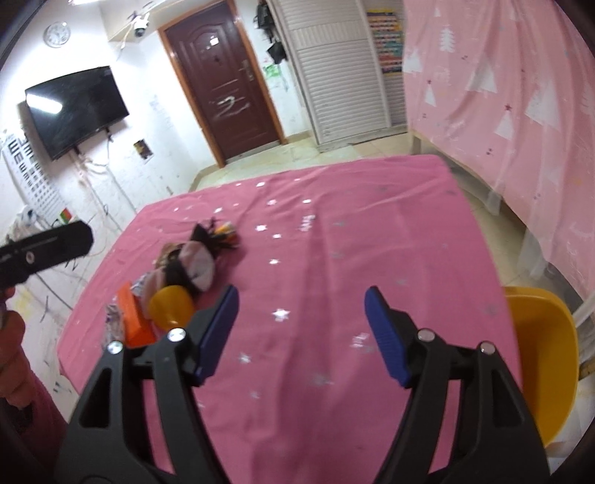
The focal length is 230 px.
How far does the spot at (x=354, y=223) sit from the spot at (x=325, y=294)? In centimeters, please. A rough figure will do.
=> 8 cm.
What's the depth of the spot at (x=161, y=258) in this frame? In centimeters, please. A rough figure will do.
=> 24 cm.
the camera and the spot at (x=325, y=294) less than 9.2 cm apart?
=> No.
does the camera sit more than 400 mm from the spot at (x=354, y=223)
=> No.
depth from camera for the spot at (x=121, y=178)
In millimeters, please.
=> 1285 mm.
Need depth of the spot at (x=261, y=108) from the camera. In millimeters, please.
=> 2357 mm.
